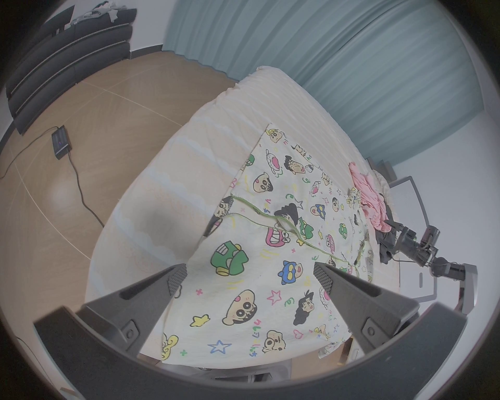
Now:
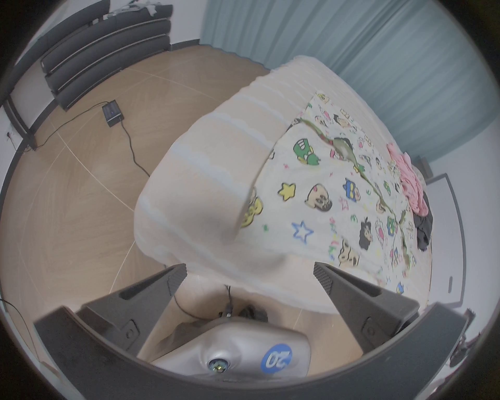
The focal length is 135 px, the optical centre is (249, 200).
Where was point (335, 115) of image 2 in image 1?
[287, 157]
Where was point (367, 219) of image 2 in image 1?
[308, 292]
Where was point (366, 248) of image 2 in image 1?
[302, 322]
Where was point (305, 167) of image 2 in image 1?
[223, 285]
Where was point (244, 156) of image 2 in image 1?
hidden
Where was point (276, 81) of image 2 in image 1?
[211, 127]
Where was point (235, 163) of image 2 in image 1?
hidden
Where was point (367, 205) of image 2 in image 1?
[310, 276]
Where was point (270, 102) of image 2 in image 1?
[191, 178]
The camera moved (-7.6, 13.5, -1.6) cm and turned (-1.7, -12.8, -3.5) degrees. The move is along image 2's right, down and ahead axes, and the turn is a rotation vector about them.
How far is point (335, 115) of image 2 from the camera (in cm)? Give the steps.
Match in image 1: (287, 157)
Lens distortion: too large to triangulate
Depth by eye ≈ 30.4 cm
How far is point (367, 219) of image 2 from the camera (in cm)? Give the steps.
Match in image 1: (308, 292)
Lens distortion: too large to triangulate
Depth by eye ≈ 19.3 cm
